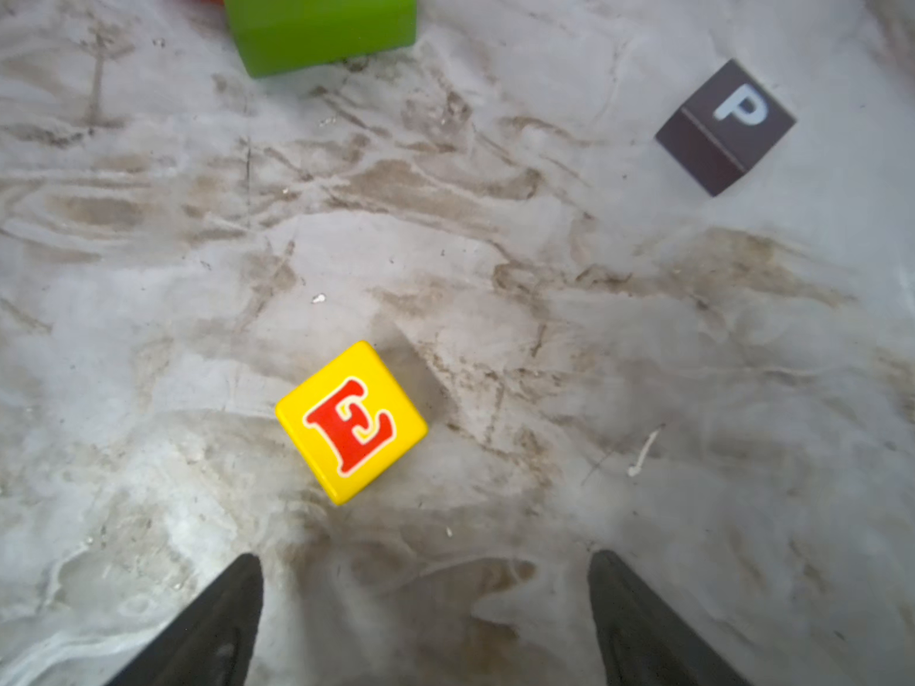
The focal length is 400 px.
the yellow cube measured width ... 2.9 cm
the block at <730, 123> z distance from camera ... 12.9 cm
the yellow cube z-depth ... 10.0 cm
